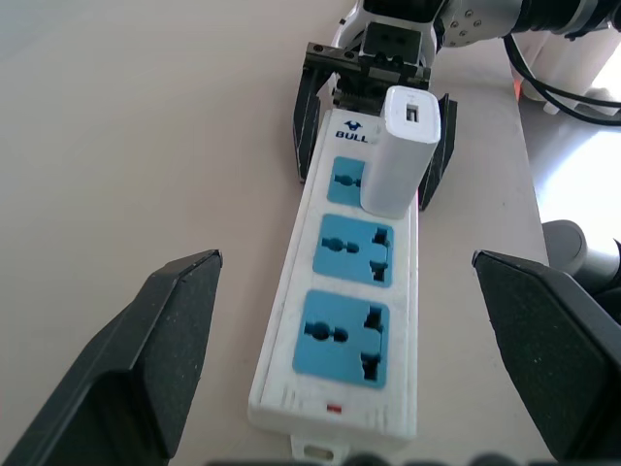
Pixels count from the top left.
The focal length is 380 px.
- How far away does the white charger at column 400, row 149 sit from the point where this was shot? Give it in centimeters.
- Estimated at 14.7 centimetres.
- Distance from camera: which is greater, point column 503, row 203 or point column 365, row 357?
- Looks like point column 503, row 203.
- Is point column 305, row 102 more remote from the camera than point column 591, row 269? Reply YES or NO.
- NO
- Identify whichever of point column 470, row 99 and point column 521, row 188 lies farther from the camera.
- Point column 470, row 99 is farther.
- I'd like the distance from the camera to point column 245, row 423. Give it in centimeters.
- Close to 15.1 centimetres.
- how far apart the white charger at column 400, row 149 and point column 503, row 203
Give it in centimeters.
- 13.5 centimetres or so.
- Measure the straight-line distance from point column 470, row 99 to point column 245, row 423. Give it in centimeters.
- Around 29.5 centimetres, point to point.
